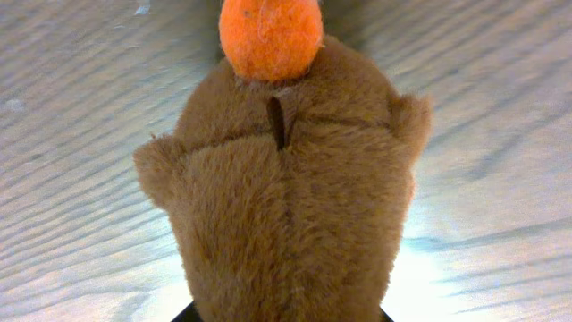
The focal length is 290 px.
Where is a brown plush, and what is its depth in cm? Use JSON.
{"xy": [284, 206], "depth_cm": 5.8}
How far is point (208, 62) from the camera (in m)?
0.106
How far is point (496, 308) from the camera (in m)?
0.159
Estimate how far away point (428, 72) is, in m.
0.105
